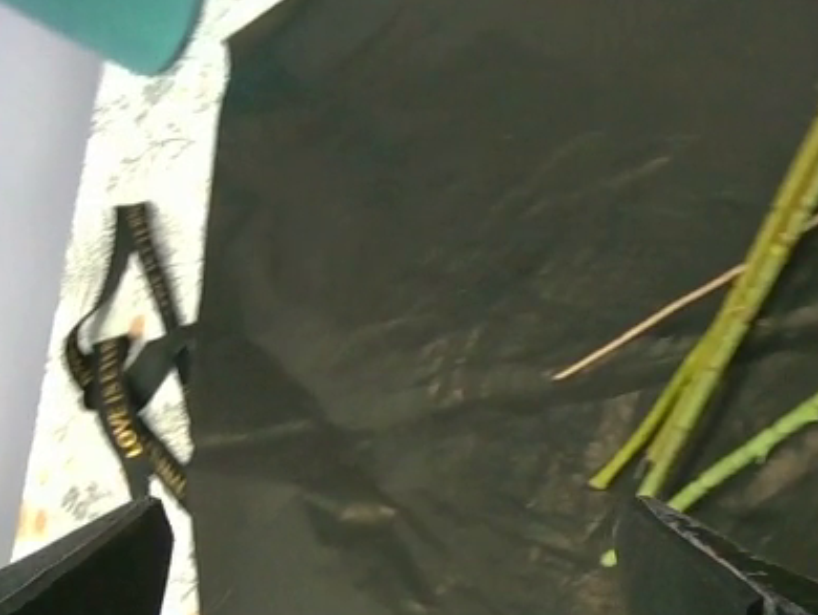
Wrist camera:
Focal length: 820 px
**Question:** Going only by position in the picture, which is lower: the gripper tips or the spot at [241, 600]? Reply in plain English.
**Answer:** The spot at [241, 600] is lower in the picture.

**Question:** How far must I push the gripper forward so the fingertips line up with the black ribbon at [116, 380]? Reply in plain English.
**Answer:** Approximately 29.0 centimetres.

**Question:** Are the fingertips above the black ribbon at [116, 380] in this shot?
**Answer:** No.

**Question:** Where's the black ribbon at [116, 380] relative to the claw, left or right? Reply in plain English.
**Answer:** Left, that's it.

